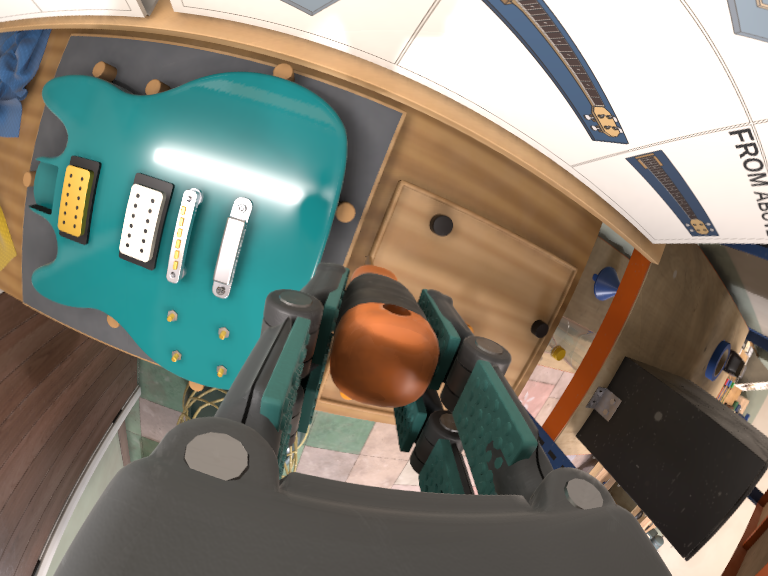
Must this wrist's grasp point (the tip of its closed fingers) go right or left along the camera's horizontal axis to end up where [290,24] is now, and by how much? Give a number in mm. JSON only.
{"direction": "left", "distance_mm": 45}

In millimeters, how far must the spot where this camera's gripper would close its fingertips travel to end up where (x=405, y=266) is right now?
263

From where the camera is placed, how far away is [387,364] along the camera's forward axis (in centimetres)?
8.7

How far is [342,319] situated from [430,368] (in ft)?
0.097

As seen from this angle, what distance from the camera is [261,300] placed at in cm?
30.9

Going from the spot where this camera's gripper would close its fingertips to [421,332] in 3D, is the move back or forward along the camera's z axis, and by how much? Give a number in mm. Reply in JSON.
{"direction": "back", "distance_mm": 37}

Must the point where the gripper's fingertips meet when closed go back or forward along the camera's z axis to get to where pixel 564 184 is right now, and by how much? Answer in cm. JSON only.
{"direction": "forward", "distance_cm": 7.9}

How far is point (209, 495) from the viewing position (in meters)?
0.026

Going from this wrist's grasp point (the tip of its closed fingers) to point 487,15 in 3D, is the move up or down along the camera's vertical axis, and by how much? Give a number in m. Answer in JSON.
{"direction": "up", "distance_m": 0.137}

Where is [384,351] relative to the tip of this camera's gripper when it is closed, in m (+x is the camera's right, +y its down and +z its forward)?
(0.005, -0.008, -0.041)

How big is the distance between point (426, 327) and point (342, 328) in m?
0.024

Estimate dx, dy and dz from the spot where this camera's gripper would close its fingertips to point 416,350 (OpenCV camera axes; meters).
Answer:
(0.014, -0.007, -0.039)

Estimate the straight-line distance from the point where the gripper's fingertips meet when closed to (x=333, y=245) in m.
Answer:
0.239

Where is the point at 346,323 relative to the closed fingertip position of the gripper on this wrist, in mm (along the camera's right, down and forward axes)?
(-5, -14, -36)

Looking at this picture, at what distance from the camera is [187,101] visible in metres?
0.233

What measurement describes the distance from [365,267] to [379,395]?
0.092 m

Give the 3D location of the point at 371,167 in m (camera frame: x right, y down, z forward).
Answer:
(-0.013, -0.127, 0.331)

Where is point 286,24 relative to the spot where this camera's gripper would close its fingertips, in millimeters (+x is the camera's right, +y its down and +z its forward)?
(-48, -167, 5)

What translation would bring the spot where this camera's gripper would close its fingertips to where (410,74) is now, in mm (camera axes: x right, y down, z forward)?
(20, -145, 31)

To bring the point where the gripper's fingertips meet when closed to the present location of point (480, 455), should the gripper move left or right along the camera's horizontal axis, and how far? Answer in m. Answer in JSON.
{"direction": "right", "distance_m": 0.027}
